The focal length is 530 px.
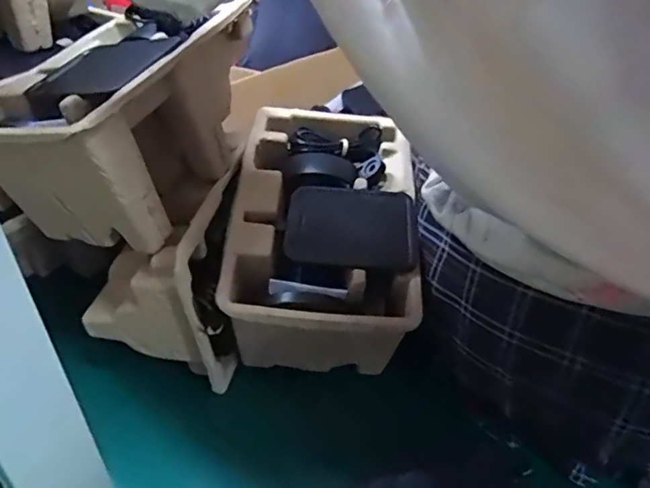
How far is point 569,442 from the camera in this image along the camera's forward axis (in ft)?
1.18

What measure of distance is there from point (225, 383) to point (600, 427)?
27.6 cm

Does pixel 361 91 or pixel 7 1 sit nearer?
pixel 7 1

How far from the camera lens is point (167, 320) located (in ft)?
1.32

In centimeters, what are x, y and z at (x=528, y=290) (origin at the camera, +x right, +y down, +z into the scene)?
(12.2, 2.8, 31.9)

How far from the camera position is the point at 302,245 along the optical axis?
1.333ft

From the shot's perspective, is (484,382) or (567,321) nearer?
(567,321)

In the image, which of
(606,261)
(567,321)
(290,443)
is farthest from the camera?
(290,443)

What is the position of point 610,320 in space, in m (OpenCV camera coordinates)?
(0.153, 0.041, 0.285)

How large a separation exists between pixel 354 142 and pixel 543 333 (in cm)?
25.8

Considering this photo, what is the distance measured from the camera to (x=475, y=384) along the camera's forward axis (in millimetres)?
396

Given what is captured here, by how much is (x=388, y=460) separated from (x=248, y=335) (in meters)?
0.14

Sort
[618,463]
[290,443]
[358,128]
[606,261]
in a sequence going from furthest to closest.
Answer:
[358,128], [290,443], [618,463], [606,261]

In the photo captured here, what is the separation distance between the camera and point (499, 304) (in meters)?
0.34

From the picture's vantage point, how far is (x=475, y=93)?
0.19 metres

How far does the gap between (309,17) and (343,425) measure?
0.75 meters

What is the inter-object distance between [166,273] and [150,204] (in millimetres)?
49

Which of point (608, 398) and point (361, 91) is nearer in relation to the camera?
point (608, 398)

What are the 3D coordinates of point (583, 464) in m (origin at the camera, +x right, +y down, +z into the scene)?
(0.182, 0.155, 0.374)

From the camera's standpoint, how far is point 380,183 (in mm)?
469

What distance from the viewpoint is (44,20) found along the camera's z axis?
45.4 centimetres

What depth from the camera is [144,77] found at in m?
0.34

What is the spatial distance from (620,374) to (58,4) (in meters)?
0.54
